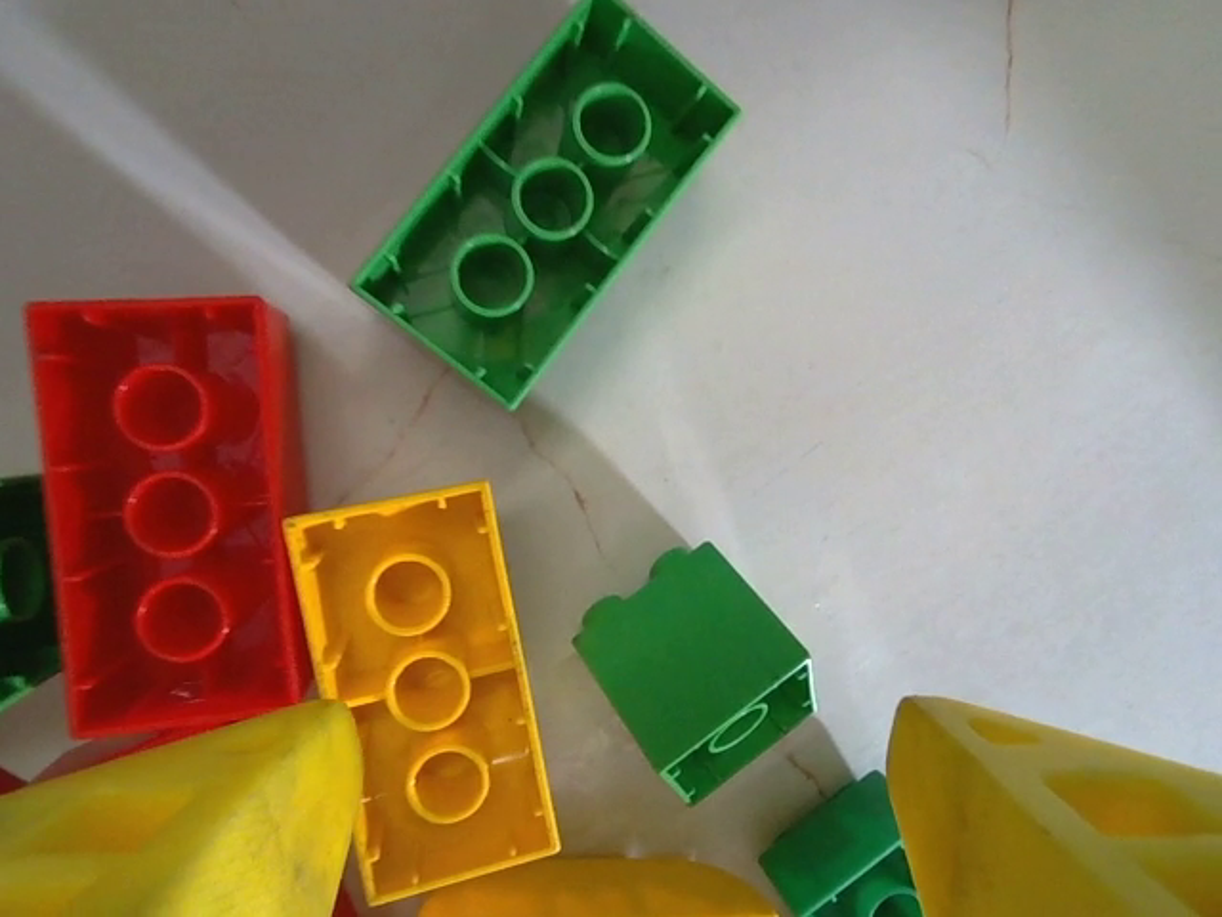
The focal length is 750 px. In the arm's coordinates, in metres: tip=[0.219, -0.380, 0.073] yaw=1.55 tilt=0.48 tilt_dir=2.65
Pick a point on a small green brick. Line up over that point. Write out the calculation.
Small green brick: at (697, 665)
Spot straight below the gripper: (568, 645)
Error right in the image ~ 0.020 m
Error up in the image ~ -0.001 m
Image right, in the arm's axes = (cos(yaw), sin(yaw)) = (cos(1.55), sin(1.55)) = (0.021, 1.000)
Image up, in the arm's axes = (-sin(yaw), cos(yaw)) = (-1.000, 0.021)
Move = error right * image right + error up * image up = 0.020 * (0.021, 1.000) + (-0.001) * (-1.000, 0.021) = (0.001, 0.020) m
Target = tip + move = (0.219, -0.380) + (0.001, 0.020) = (0.220, -0.360) m
Distance to move = sqrt(0.001**2 + 0.020**2) = 0.02002 m
Lined up before the move (within 0.02 m)? 0.02002 >= 0.02, so no
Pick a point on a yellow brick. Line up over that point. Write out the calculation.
Yellow brick: at (424, 688)
Spot straight below the gripper: (568, 645)
Error right in the image ~ -0.025 m
Error up in the image ~ -0.004 m
Image right, in the arm's axes = (cos(yaw), sin(yaw)) = (cos(1.55), sin(1.55)) = (0.021, 1.000)
Image up, in the arm's axes = (-sin(yaw), cos(yaw)) = (-1.000, 0.021)
Move = error right * image right + error up * image up = -0.025 * (0.021, 1.000) + (-0.004) * (-1.000, 0.021) = (0.003, -0.025) m
Target = tip + move = (0.219, -0.380) + (0.003, -0.025) = (0.222, -0.405) m
Distance to move = sqrt(0.003**2 + (-0.025)**2) = 0.025 m
Lined up before the move (within 0.02 m)? 0.025 >= 0.02, so no
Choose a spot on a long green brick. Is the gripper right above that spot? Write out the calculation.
Long green brick: at (548, 201)
Spot straight below the gripper: (568, 645)
Error right in the image ~ -0.004 m
Error up in the image ~ 0.077 m
Image right, in the arm's axes = (cos(yaw), sin(yaw)) = (cos(1.55), sin(1.55)) = (0.021, 1.000)
Image up, in the arm's axes = (-sin(yaw), cos(yaw)) = (-1.000, 0.021)
Move = error right * image right + error up * image up = -0.004 * (0.021, 1.000) + 0.077 * (-1.000, 0.021) = (-0.077, -0.002) m
Target = tip + move = (0.219, -0.380) + (-0.077, -0.002) = (0.142, -0.382) m
Distance to move = sqrt((-0.077)**2 + (-0.002)**2) = 0.077 m
Lined up (within 0.02 m)? 0.077 >= 0.02, so no
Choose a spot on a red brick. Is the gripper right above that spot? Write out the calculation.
Red brick: at (168, 507)
Spot straight below the gripper: (568, 645)
Error right in the image ~ -0.062 m
Error up in the image ~ 0.028 m
Image right, in the arm's axes = (cos(yaw), sin(yaw)) = (cos(1.55), sin(1.55)) = (0.021, 1.000)
Image up, in the arm's axes = (-sin(yaw), cos(yaw)) = (-1.000, 0.021)
Move = error right * image right + error up * image up = -0.062 * (0.021, 1.000) + 0.028 * (-1.000, 0.021) = (-0.029, -0.061) m
Target = tip + move = (0.219, -0.380) + (-0.029, -0.061) = (0.190, -0.441) m
Distance to move = sqrt((-0.029)**2 + (-0.061)**2) = 0.068 m
Lined up (within 0.02 m)? 0.068 >= 0.02, so no
